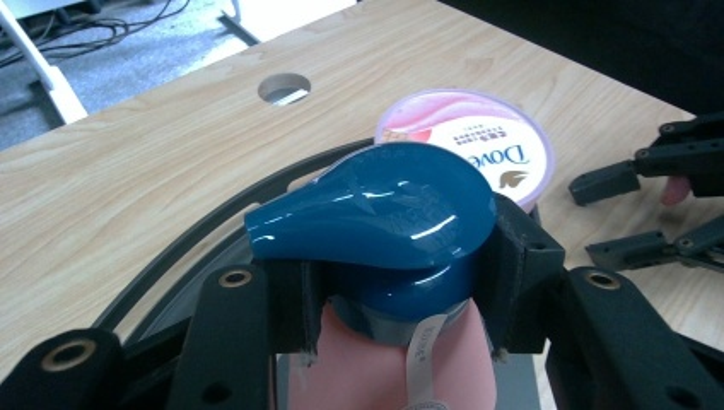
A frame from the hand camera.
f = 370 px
Query: Quick one: depth of the pink-lidded tub at pixel (477, 144) in cm? Roughly is fine.
Result: 20
Query: By what amount is the spot at (545, 23) deeper than the pink bottle at pixel (393, 368) in cm? Roughly is fine.
Result: 101
Query: If you measured straight from the spot at (699, 255) to the pink bottle at pixel (393, 368) with a ruler, what would you get in cm? Roughly is fine.
Result: 20
Query: The spot at (605, 43): less than 60 cm from camera?
Result: No.
